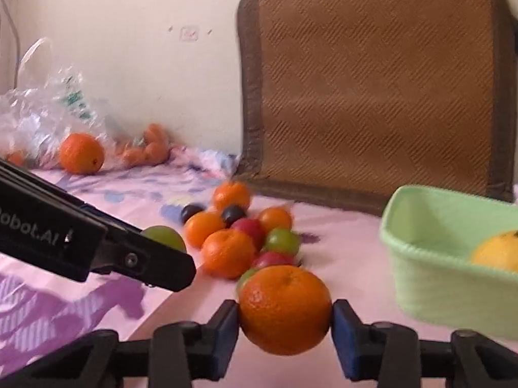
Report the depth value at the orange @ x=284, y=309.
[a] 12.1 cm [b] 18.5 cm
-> a
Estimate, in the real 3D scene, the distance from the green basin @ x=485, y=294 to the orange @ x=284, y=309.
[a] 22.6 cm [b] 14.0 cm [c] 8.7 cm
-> b
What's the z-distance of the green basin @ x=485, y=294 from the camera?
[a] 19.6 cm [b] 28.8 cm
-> a
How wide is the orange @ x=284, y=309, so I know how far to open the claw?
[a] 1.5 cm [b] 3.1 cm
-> b
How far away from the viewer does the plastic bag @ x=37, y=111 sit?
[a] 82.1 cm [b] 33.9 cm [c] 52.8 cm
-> c
